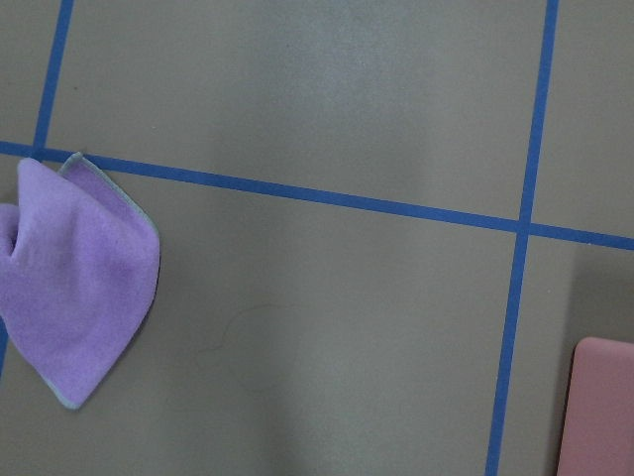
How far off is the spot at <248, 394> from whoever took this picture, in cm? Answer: 36.5 cm
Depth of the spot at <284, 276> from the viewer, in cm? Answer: 36.9 cm
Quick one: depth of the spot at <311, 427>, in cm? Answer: 36.5 cm
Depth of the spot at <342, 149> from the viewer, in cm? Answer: 37.5 cm
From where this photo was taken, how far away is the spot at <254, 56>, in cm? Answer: 37.6 cm
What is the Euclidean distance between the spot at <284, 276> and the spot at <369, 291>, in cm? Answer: 7.0 cm
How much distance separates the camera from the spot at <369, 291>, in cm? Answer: 37.1 cm
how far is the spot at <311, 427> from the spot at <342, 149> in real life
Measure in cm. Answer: 22.5 cm
